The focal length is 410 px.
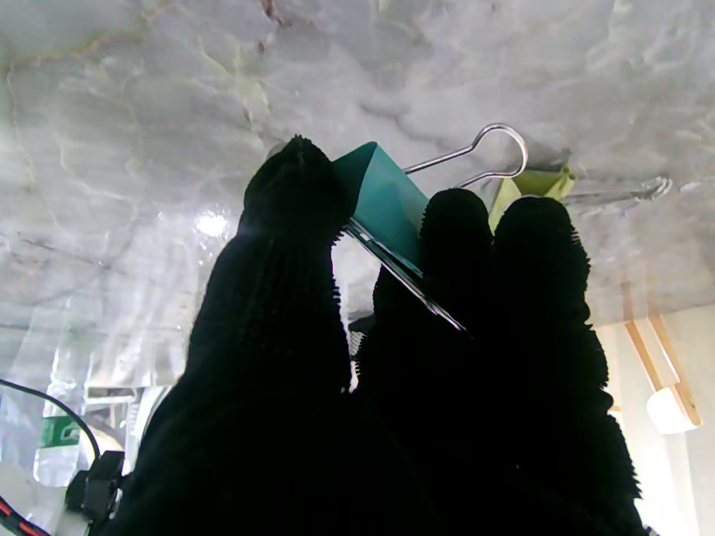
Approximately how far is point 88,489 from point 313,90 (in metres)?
0.436

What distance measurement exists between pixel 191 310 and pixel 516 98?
323 millimetres

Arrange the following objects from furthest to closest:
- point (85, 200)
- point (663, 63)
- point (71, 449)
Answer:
point (71, 449), point (85, 200), point (663, 63)

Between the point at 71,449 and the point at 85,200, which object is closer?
the point at 85,200

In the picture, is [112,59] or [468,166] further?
[468,166]

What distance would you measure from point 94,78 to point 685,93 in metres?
0.189

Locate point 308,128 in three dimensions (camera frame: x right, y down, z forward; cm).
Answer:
(-1.7, -5.0, 14.7)

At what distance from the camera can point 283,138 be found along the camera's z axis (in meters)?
0.152

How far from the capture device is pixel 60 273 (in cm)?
27.3

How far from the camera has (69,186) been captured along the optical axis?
7.09 inches

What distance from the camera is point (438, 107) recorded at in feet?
0.452

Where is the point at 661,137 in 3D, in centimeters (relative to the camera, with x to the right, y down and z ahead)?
(12.2, -5.2, 15.2)

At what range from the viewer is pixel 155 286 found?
0.305 meters

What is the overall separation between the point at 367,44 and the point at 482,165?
7.7cm

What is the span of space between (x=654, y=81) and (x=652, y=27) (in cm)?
2.5

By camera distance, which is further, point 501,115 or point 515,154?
point 515,154

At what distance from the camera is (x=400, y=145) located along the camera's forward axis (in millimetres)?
157

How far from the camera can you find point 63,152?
158 millimetres

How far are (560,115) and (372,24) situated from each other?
3.03 inches

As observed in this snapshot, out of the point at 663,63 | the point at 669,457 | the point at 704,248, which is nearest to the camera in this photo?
the point at 663,63

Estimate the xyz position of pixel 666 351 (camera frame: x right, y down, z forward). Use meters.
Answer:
(0.376, 0.101, 0.460)

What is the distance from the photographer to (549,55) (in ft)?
0.383

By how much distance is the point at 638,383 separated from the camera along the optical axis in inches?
18.62
